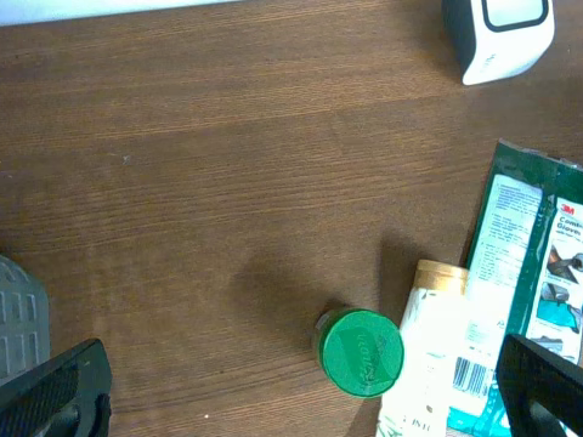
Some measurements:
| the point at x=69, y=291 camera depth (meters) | 0.383 |
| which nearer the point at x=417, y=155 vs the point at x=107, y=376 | point at x=107, y=376 |
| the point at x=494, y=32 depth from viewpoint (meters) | 0.388 |
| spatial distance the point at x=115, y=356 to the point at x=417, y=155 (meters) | 0.366 |
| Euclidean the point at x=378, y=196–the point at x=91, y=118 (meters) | 0.312 |
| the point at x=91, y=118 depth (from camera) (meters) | 0.417 |
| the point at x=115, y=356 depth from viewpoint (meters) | 0.374 |
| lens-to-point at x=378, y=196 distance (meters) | 0.417 |
